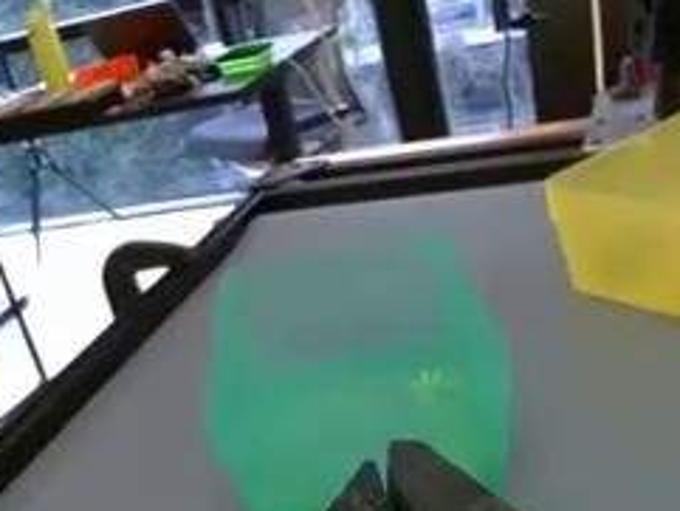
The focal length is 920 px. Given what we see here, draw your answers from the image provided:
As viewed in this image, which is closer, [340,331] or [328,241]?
[340,331]

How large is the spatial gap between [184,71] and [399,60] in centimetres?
69.8

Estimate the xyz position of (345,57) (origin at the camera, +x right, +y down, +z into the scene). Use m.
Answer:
(0.011, -0.616, 2.949)

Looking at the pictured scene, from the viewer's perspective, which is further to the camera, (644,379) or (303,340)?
(303,340)

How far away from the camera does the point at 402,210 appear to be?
29.62 inches

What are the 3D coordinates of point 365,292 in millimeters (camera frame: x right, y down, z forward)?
(13, 20, 495)

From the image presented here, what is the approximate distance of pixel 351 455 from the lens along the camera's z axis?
0.357m

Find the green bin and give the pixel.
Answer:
(356, 396)

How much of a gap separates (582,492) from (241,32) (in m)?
3.144

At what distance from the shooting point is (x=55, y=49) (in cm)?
235.8

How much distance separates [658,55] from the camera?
0.701m

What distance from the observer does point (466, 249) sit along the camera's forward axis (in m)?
0.644

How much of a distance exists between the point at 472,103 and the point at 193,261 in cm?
262.7

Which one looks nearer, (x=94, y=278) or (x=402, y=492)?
(x=402, y=492)

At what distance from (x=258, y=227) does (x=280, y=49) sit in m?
1.553

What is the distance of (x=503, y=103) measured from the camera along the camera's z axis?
125.53 inches

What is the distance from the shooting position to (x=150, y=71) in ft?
7.147

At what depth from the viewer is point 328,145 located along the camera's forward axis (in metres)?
2.771
